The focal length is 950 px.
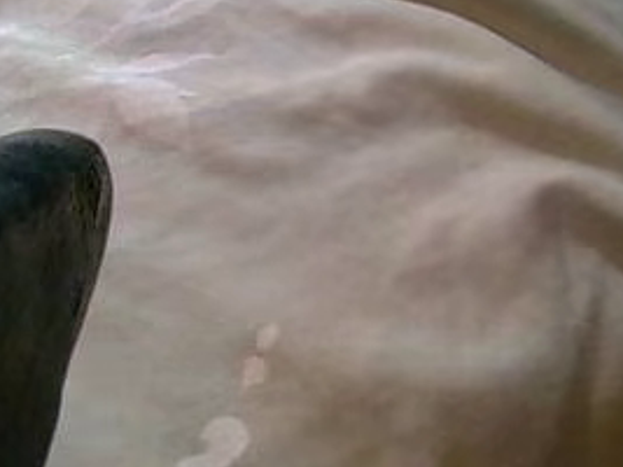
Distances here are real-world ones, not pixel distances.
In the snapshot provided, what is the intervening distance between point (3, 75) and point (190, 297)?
101 millimetres

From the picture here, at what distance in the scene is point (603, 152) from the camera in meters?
0.202

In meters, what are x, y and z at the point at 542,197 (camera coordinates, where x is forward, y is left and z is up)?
(0.199, -0.050, 0.008)

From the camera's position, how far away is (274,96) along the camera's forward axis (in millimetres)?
241

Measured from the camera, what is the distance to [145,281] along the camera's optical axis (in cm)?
21.6

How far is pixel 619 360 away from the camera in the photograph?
180 mm

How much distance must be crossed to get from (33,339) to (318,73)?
167 millimetres

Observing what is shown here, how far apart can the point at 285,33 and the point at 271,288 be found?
0.267 ft

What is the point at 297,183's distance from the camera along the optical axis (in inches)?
8.78

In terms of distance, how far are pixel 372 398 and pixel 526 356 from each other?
3.1 cm

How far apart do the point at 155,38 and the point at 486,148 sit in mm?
105

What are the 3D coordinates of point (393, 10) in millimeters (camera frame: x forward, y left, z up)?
(248, -22, 61)

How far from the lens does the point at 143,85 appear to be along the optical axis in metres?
0.255

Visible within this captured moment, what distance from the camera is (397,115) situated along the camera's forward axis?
0.745ft

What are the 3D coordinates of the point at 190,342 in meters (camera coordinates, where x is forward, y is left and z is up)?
(0.205, 0.025, -0.022)

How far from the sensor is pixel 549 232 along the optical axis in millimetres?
194

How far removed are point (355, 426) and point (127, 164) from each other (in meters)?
0.093

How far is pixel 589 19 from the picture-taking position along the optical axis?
0.774ft
